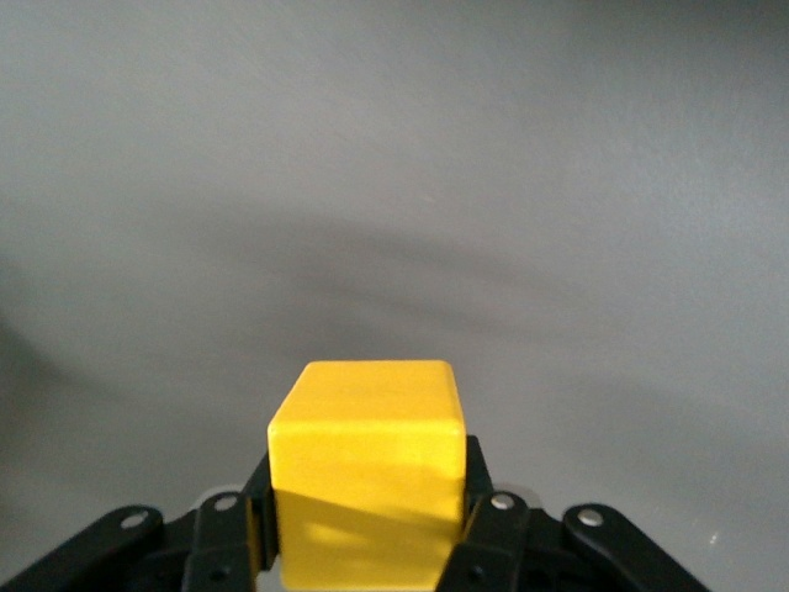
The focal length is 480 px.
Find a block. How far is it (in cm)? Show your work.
Position in the image: (367, 475)
Opposite edges: (270, 476), (465, 476)
Size in the image = 465 - 270 = 195 px
Real size ~ 4.9 cm
Depth = focal length * real size / size in the image = 480 * 4.9 / 195 = 12.1 cm
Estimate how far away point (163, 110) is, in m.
0.345
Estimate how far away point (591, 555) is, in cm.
9.9
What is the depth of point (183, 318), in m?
0.386
